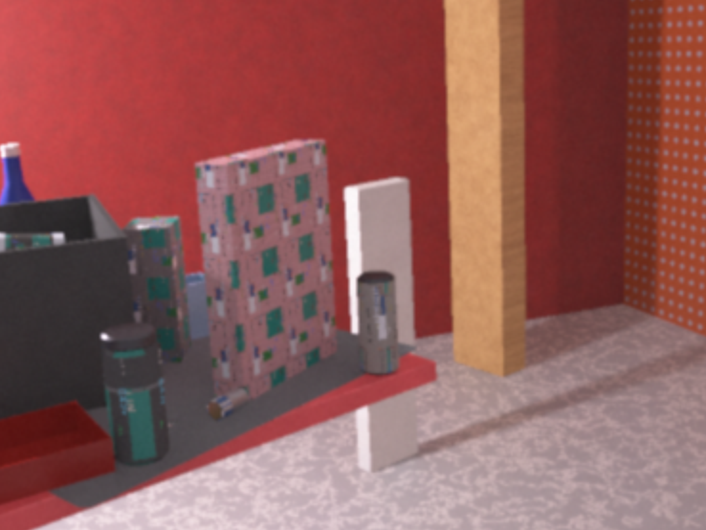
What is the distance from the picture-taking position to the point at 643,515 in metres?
2.65

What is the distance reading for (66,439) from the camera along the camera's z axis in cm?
108.6

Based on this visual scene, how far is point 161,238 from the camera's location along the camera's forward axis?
50.92 inches

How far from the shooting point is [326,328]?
132.8 centimetres

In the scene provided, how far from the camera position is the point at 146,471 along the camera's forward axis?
39.57 inches

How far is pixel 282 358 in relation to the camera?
124.2 centimetres

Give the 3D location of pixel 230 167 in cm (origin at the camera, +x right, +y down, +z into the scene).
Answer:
(-14.8, -11.8, 111.2)

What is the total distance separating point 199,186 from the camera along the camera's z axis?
3.726 ft

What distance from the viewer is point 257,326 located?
118.8cm

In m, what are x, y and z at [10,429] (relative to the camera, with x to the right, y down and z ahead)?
(-0.401, 0.193, 1.063)

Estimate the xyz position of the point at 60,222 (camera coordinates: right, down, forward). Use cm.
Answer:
(-47.4, -6.8, 147.3)

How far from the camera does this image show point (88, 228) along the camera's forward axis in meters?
1.49
